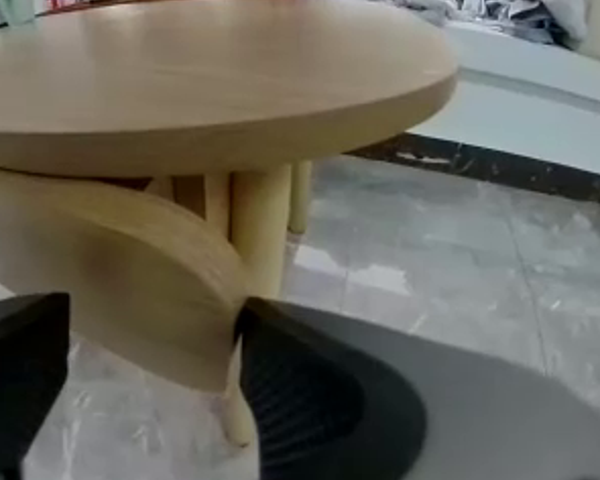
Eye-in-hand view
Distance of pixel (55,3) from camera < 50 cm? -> no
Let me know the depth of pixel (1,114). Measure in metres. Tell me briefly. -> In camera coordinates, pixel (1,114) has a depth of 0.073 m.
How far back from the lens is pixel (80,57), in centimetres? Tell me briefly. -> Pixel (80,57) is at a depth of 10.2 cm.
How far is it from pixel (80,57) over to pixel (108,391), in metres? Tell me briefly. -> In the real scene, pixel (80,57) and pixel (108,391) are separated by 0.468 m, point to point.
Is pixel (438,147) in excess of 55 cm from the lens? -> yes
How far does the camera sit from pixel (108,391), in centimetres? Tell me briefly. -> The z-distance from the camera to pixel (108,391) is 39.7 cm.
